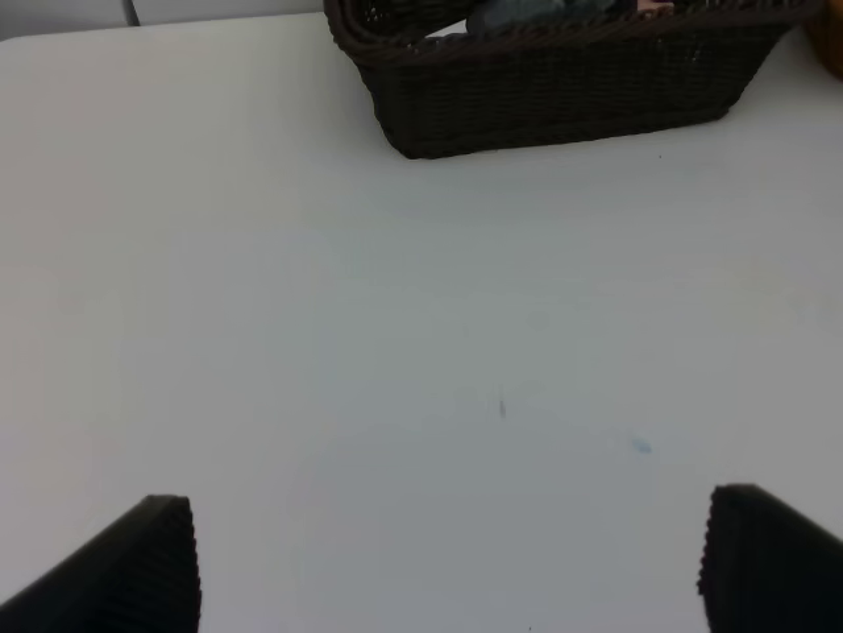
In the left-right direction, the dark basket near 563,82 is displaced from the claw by 7 cm to the right.
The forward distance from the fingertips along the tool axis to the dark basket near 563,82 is 36 cm.
